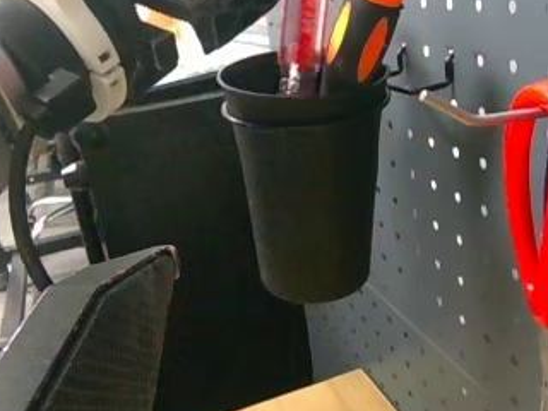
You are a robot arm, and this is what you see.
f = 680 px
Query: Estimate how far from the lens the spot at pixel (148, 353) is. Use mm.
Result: Roughly 96 mm from the viewpoint.
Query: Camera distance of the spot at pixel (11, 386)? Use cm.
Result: Close to 7.0 cm.
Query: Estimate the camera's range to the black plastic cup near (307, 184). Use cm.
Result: 30.7 cm.
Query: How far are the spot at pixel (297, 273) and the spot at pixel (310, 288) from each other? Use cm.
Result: roughly 1.1 cm
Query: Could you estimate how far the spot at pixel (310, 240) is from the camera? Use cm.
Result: Somewhere near 32.4 cm.
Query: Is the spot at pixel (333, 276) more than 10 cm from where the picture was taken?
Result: yes
